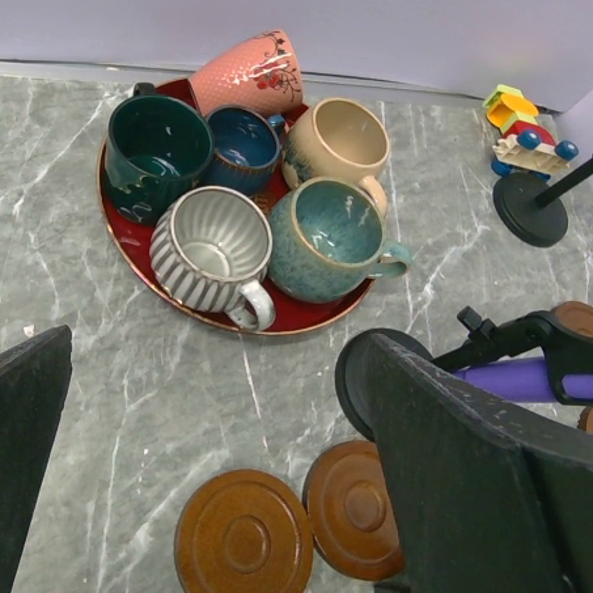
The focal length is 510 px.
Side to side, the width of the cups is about 9.8 cm.
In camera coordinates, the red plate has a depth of 47.9 cm.
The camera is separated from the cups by 47.1 cm.
